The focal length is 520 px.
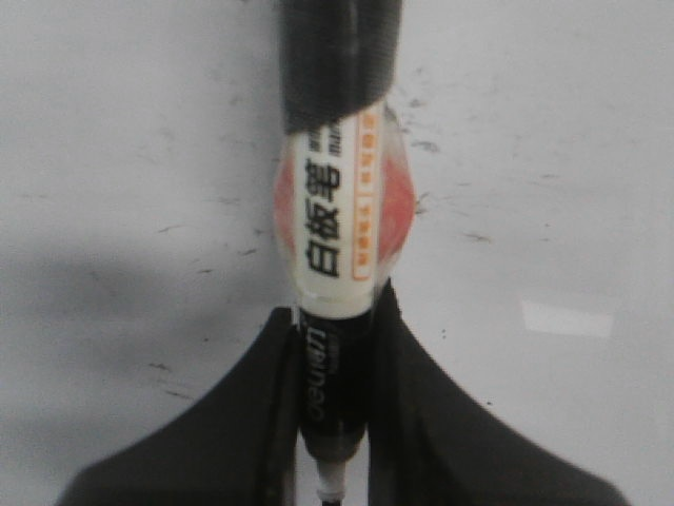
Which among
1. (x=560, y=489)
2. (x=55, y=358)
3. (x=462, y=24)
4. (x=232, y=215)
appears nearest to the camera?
(x=560, y=489)

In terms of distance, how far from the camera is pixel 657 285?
0.513 ft

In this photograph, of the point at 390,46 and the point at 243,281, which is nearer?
the point at 390,46

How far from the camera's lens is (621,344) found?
16.7cm

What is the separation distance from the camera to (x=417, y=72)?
13.6 cm

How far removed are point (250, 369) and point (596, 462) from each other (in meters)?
0.162

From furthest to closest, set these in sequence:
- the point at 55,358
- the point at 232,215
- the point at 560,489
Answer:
the point at 55,358 → the point at 232,215 → the point at 560,489

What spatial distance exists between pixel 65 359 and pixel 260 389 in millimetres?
135

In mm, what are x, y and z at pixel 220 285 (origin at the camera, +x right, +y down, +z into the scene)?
(-37, 18, 165)

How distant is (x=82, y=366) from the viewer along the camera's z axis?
7.35 inches

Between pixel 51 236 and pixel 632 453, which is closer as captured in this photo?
pixel 51 236

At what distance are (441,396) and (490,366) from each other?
10.3 centimetres

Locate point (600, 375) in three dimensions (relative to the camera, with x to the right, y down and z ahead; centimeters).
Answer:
(8.8, 4.9, 17.4)

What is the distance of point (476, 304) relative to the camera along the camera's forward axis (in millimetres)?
166

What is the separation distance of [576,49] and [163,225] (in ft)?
0.407

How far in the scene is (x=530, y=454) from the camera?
0.068m

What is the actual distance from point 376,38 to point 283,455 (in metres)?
0.068

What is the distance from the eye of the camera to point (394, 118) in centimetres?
14.1

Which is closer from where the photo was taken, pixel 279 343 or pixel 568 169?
pixel 279 343

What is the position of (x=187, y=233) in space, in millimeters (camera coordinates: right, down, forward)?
(-46, 1, 158)

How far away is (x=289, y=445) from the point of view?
0.297ft

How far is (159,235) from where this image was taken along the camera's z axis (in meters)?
0.160

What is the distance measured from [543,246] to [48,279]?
158 mm
